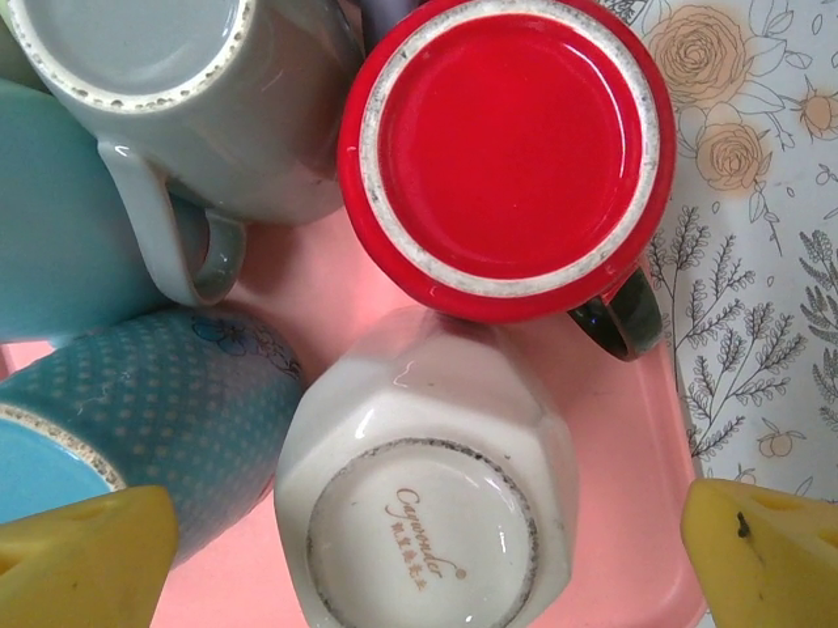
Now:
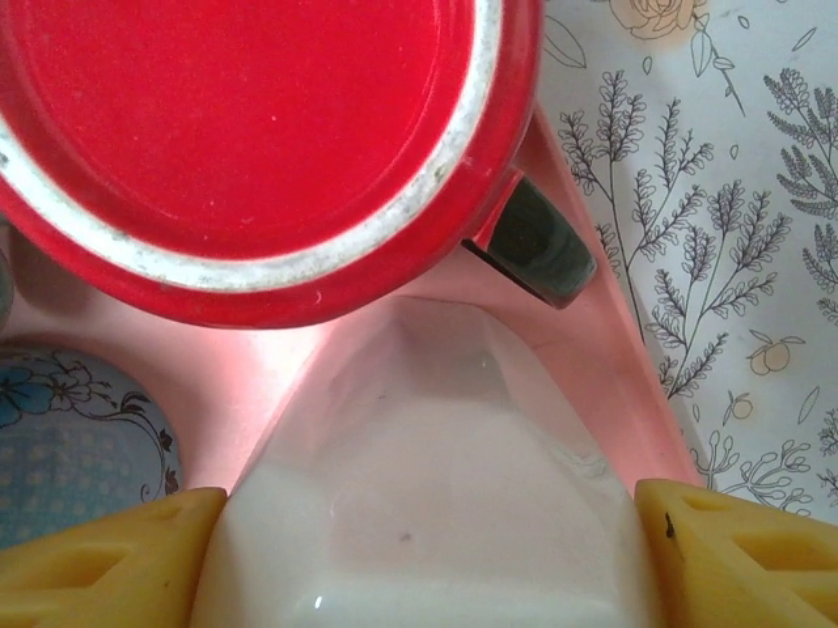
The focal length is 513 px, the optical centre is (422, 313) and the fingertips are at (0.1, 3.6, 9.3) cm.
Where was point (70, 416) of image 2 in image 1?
[266, 361]
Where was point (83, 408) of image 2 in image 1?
[272, 359]
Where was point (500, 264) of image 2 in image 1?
[611, 317]
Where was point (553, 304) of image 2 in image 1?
[628, 355]
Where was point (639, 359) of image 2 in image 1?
[674, 420]
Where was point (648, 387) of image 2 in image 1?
[679, 444]
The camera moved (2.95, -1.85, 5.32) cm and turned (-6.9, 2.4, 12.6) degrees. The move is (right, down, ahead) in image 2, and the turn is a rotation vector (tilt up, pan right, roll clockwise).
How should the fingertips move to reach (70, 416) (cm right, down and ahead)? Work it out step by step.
Same point in image 1: (266, 361)
Lens distortion: small
Without the rotation = (266, 361) rotated by (6.9, -2.4, -12.6) degrees = (251, 335)
Shift in x = 251 - 70 = 181 px
Pixels from centre = 251 - 422 = -171 px
Depth = (focal length * move right - pixels from centre * move ahead) / shift = (513 * 2.95 - (-171) * 5.32) / 181 = (1513.35 - (-909.72)) / 181 = 2423.07 / 181 = 13.4 cm
Right of the camera: about -9.4 cm
Down from the camera: about 2.7 cm
Offset = (right, down, depth) - fingertips = (-9.4, 2.7, 13.4) - (0.1, 3.6, 9.3) = (-9.5, -0.9, 4.1) cm
Is that point where the fingertips would close? no
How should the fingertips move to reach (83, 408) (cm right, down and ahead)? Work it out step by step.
Same point in image 1: (272, 359)
Lens distortion: small
Without the rotation = (272, 359) rotated by (6.9, -2.4, -12.6) degrees = (257, 332)
Shift in x = 257 - 83 = 174 px
Pixels from centre = 257 - 422 = -165 px
Depth = (focal length * move right - pixels from centre * move ahead) / shift = (513 * 2.95 - (-165) * 5.32) / 174 = (1513.35 - (-877.8)) / 174 = 2391.15 / 174 = 13.7 cm
Right of the camera: about -9.2 cm
Down from the camera: about 2.6 cm
Offset = (right, down, depth) - fingertips = (-9.2, 2.6, 13.7) - (0.1, 3.6, 9.3) = (-9.3, -1.0, 4.4) cm
Is that point where the fingertips would close? no
